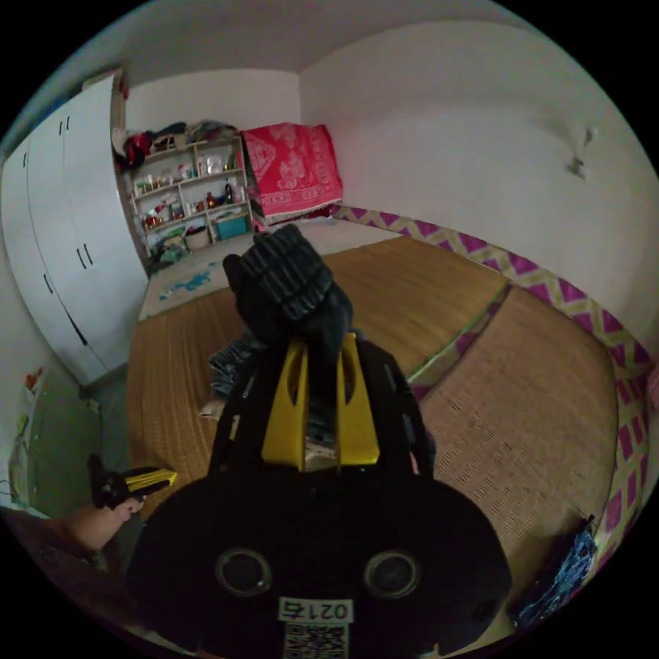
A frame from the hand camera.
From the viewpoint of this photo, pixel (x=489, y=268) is 1195 mm away.
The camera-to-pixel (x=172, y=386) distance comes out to 560 mm.
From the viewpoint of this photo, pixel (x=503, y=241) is 1094 mm away.
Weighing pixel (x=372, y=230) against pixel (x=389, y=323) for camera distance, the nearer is pixel (x=389, y=323).
